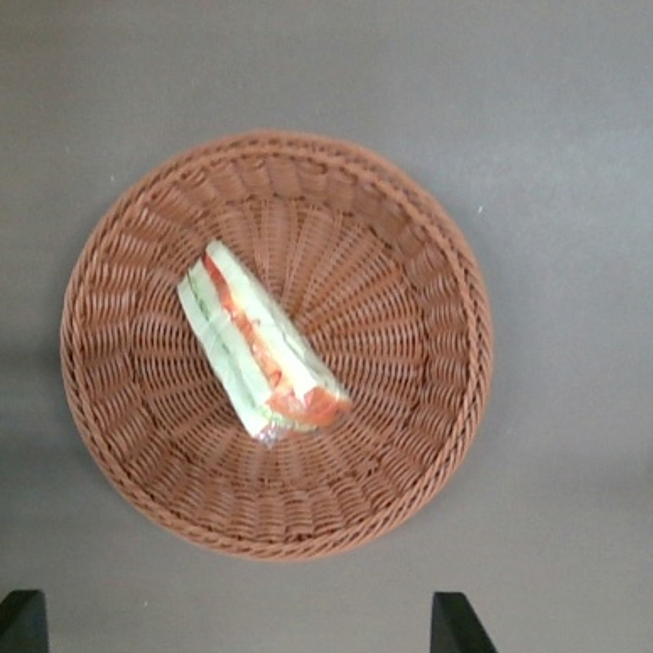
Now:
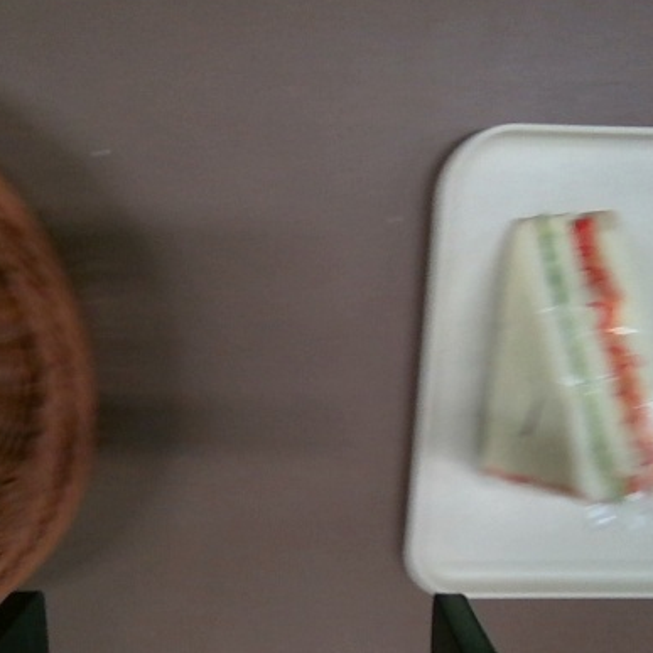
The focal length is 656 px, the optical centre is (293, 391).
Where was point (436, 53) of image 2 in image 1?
out of view
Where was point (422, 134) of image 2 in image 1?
out of view
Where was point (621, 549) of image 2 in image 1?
out of view
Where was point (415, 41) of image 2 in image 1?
out of view
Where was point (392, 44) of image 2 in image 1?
out of view
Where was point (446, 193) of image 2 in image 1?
out of view
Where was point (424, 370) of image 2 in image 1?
out of view
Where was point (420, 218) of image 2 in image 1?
out of view
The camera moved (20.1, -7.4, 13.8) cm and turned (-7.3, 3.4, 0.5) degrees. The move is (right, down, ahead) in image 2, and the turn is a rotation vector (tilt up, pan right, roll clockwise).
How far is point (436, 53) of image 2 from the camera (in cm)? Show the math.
In image 1: out of view, so can't triangulate
Depth by eye ≈ 30.6 cm
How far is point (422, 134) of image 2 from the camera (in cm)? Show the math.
In image 1: out of view, so can't triangulate
Depth by eye ≈ 31.8 cm
